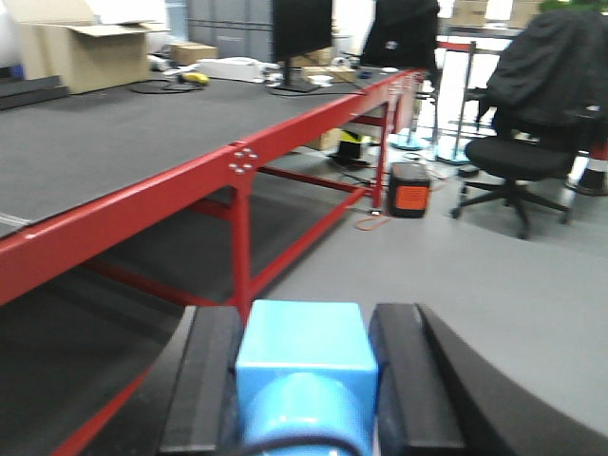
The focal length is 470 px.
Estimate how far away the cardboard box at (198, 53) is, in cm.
247.7
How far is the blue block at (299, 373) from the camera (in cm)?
9.3
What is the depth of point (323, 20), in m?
2.203
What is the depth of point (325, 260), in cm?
229.5
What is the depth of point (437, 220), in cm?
272.1
